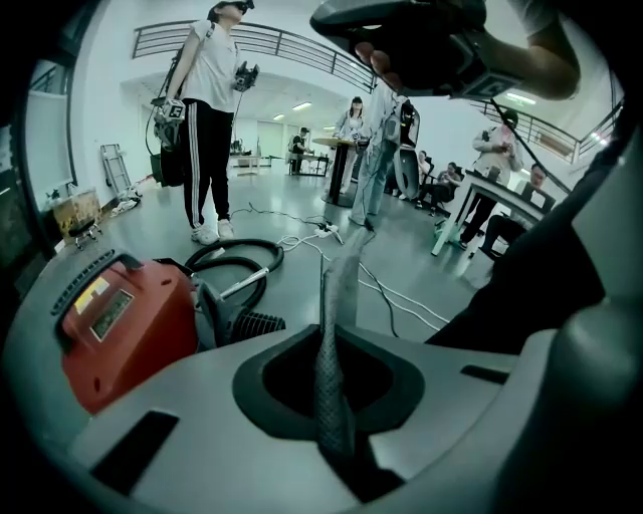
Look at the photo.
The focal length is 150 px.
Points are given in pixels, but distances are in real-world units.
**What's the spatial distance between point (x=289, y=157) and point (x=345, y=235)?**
362.7cm

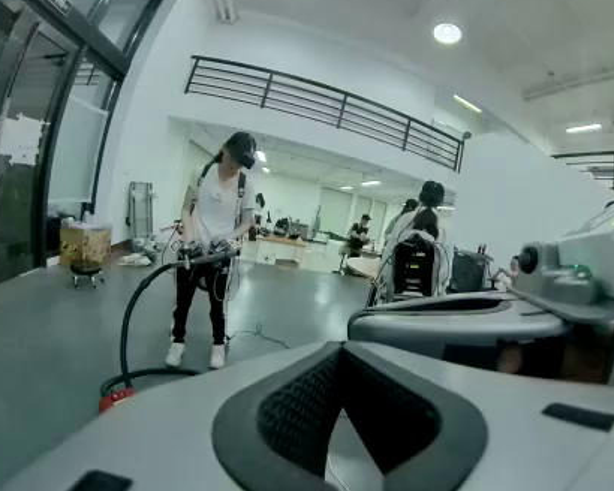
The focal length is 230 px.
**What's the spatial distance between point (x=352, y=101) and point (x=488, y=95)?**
390.5cm

